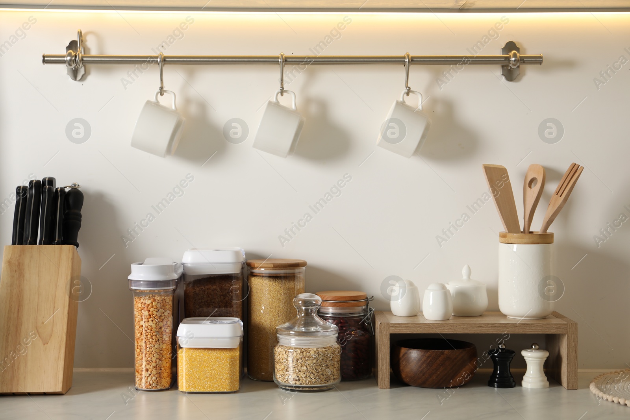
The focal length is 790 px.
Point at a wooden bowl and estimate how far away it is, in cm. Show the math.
Location: (434, 362)
Edge pixels: (391, 361), (476, 363)
Apparent span = √((476 - 391)² + (363 - 361)²) = 85 px
Actual span ≈ 15.5 cm
Distance = focal length × actual span / apparent span = 790 × 15.5 / 85 = 144.1 cm
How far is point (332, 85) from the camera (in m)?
1.576
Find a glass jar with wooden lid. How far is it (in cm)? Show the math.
Location: (269, 308)
Edge pixels: (256, 379), (280, 258)
Apparent span = √((280 - 256)² + (379 - 258)²) = 123 px
Actual span ≈ 23.3 cm
Distance = focal length × actual span / apparent span = 790 × 23.3 / 123 = 149.7 cm
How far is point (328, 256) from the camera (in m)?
1.577
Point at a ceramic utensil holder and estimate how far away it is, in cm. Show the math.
Location: (525, 274)
Edge pixels: (525, 319), (526, 234)
Apparent span = √((526 - 525)² + (319 - 234)²) = 85 px
Actual span ≈ 15.7 cm
Distance = focal length × actual span / apparent span = 790 × 15.7 / 85 = 145.9 cm
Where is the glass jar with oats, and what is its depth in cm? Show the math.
Location: (154, 321)
Edge pixels: (153, 389), (156, 258)
Apparent span = √((156 - 153)² + (389 - 258)²) = 131 px
Actual span ≈ 23.7 cm
Distance = focal length × actual span / apparent span = 790 × 23.7 / 131 = 142.9 cm
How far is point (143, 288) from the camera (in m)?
1.419
